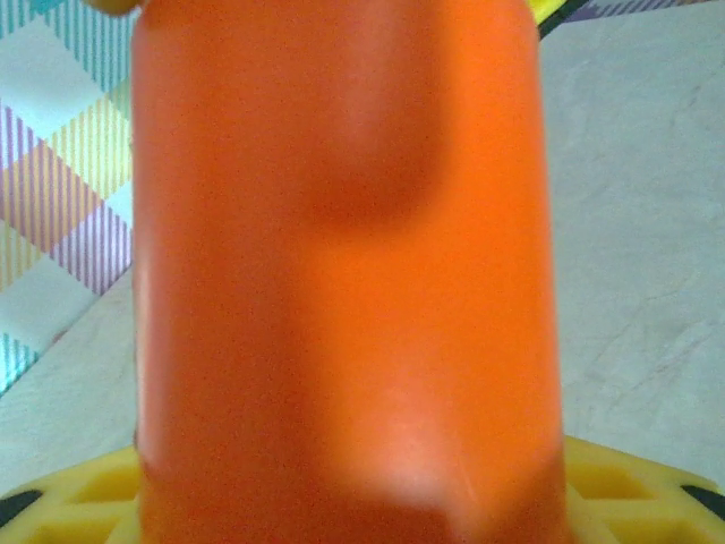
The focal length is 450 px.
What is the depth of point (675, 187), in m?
0.325
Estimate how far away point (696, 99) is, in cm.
37.7
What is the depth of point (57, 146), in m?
0.487
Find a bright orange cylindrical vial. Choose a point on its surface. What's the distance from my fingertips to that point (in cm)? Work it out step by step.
Where the fingertips would meet: at (359, 441), depth ≈ 9.3 cm
Bright orange cylindrical vial: at (348, 373), depth ≈ 4.6 cm
Forward = object depth − fingertip depth = 4.6 − 9.3 = -4.7 cm
Right of the fingertips ≈ -0.2 cm
Down from the fingertips ≈ -2.5 cm
Distance = √(forward² + right² + down²) = √((-4.7)² + (-0.2)² + (-2.5)²) = 5.3 cm
